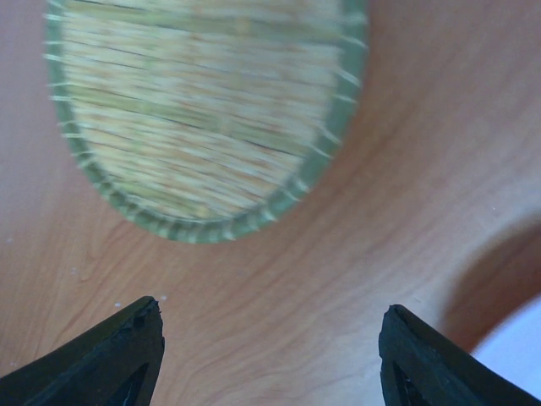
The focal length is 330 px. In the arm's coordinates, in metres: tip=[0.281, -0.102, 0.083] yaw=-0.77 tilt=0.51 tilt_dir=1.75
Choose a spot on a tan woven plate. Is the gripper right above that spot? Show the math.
Tan woven plate: at (205, 110)
Spot straight below the gripper: (339, 240)
Offset right in the image ≈ -0.067 m
Offset up in the image ≈ 0.063 m
Image right, in the arm's axes = (cos(yaw), sin(yaw)) = (cos(-0.77), sin(-0.77)) = (0.718, -0.696)
Image up, in the arm's axes = (-sin(yaw), cos(yaw)) = (0.696, 0.718)
Move = offset right × image right + offset up × image up = -0.067 × (0.718, -0.696) + 0.063 × (0.696, 0.718) = (-0.004, 0.092) m
Target = tip + move = (0.281, -0.102) + (-0.004, 0.092) = (0.277, -0.010) m
Distance to move = √((-0.004)² + 0.092²) = 0.092 m
Lined up (within 0.02 m)? 0.092 ≥ 0.02, so no
